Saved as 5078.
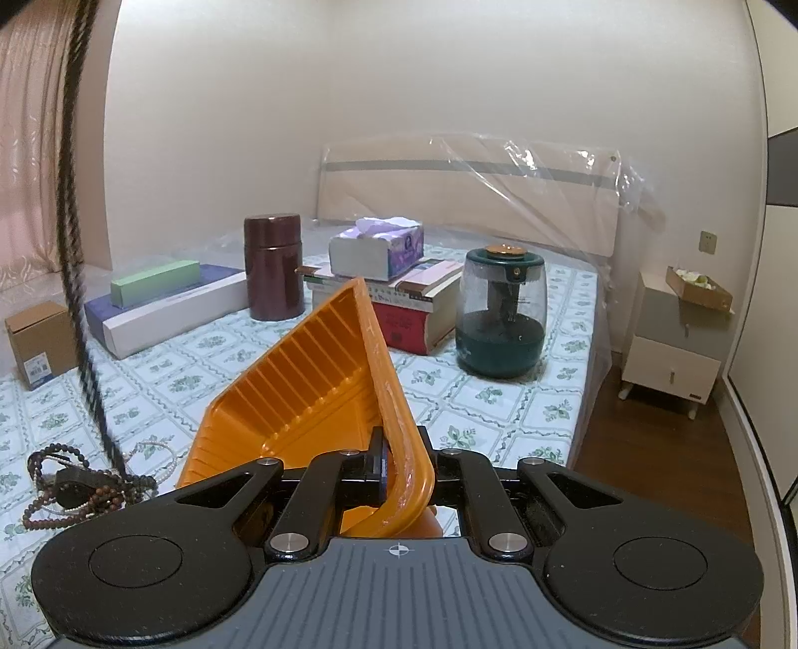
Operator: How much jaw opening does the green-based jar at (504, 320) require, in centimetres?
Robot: 11.7
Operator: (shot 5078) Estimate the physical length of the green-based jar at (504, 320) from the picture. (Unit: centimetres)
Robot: 16.8
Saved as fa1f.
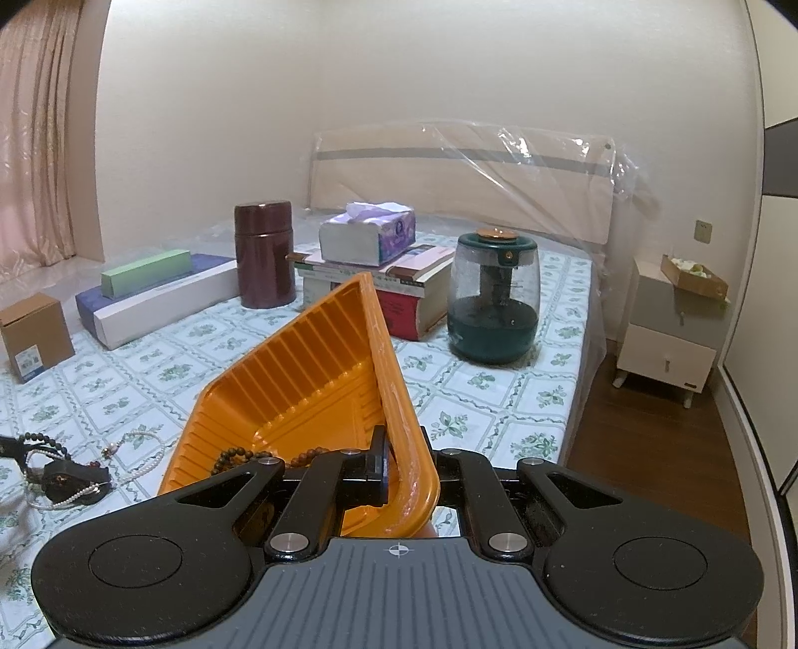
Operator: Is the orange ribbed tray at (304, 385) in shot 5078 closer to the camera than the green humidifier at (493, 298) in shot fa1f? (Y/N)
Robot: Y
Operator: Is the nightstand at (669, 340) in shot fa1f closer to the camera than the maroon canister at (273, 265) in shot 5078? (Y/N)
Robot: N
